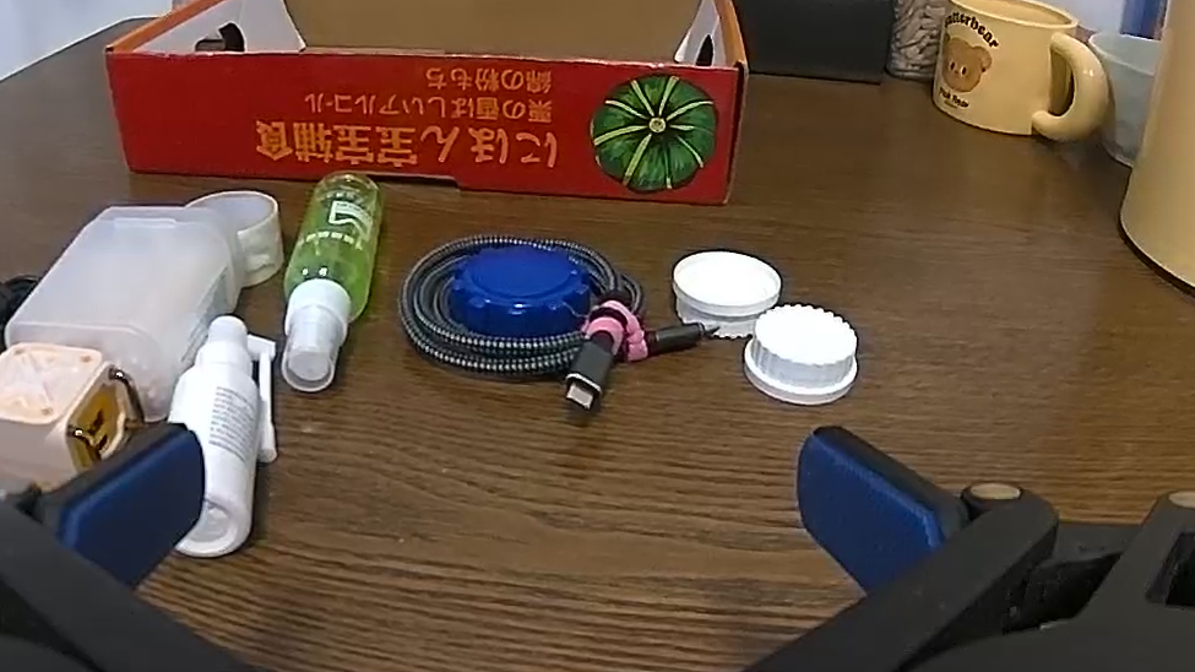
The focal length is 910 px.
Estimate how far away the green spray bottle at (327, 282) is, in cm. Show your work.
Physical span ≈ 3.2 cm
Edges: (284, 274), (369, 291)
Apparent span = √((369 - 284)² + (291 - 274)²) = 87 px
Depth = focal length · physical span / apparent span = 910 · 3.2 / 87 = 33.5 cm
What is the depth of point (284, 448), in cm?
27.9
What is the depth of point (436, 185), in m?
0.457
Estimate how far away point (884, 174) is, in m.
0.470
